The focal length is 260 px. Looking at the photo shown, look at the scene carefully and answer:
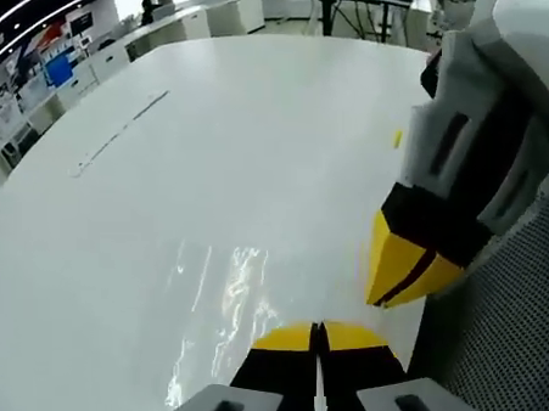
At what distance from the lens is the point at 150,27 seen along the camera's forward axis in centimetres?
242.5

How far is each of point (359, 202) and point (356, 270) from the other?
7.8 cm

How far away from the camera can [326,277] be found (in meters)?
0.215

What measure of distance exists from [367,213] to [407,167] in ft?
0.559

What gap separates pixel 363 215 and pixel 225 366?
0.629 ft

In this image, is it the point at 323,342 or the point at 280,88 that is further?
the point at 280,88

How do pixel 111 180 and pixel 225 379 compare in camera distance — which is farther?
pixel 111 180

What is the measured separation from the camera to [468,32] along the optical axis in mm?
56

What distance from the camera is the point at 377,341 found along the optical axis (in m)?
0.079

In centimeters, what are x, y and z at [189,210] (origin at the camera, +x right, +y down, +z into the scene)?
(-10.0, 0.6, 29.0)

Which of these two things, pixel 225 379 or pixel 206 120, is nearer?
pixel 225 379

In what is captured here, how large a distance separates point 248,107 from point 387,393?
43.2 centimetres

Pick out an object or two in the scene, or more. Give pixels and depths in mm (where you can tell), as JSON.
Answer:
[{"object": "white table", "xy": [135, 190], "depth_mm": 332}, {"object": "clear bag", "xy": [218, 305]}]

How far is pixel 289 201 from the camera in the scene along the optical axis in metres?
0.275

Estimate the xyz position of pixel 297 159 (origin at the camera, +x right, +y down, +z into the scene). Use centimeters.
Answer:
(2.8, -5.6, 31.5)

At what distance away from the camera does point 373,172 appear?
0.283 m

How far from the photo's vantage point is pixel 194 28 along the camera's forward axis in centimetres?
254.9

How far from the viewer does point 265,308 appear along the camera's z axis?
20.7cm
